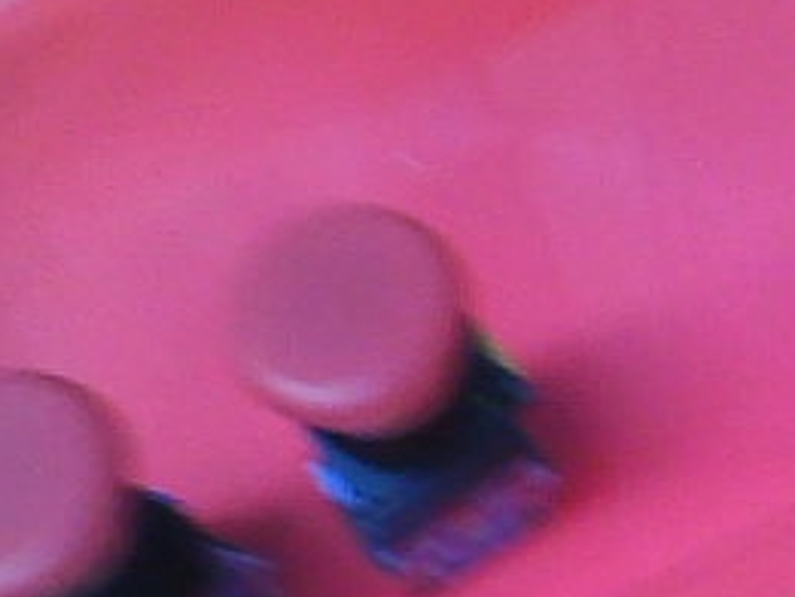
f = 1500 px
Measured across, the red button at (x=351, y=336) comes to 0.036 m.
